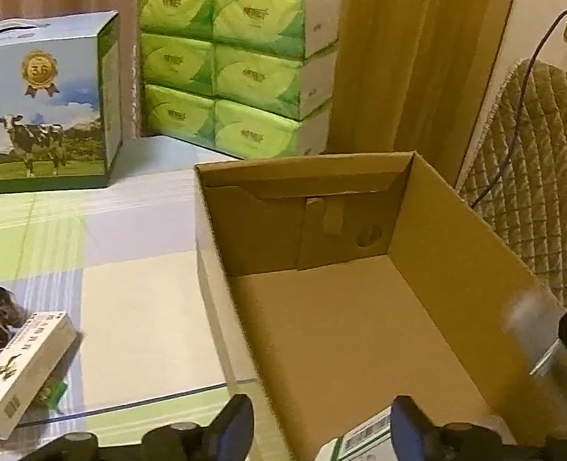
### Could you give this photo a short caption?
Open cardboard box on a checked tablecloth

### Seen from the camera, which is farther off, the small white box at 20,374 or the milk carton case at 15,111? Format: JSON
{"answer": "milk carton case"}

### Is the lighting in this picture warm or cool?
Warm, indoor-looking light

### Length of the straight line joining the spot at 338,139 and the milk carton case at 15,111? Measure in inches. Format: JSON
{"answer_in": 20.7}

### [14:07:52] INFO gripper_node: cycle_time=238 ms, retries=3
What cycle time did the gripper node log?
238 ms

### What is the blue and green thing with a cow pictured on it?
It is a carton, probably for milk, with a gold medal design printed on it.

